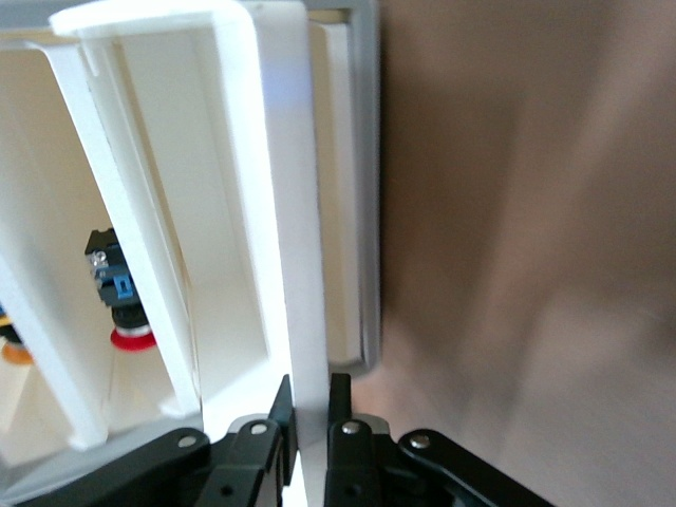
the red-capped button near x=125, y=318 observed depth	0.255 m
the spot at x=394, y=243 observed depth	0.273 m
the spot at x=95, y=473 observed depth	0.097 m
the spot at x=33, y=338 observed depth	0.231 m
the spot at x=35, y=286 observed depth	0.231 m
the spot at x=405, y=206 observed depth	0.250 m
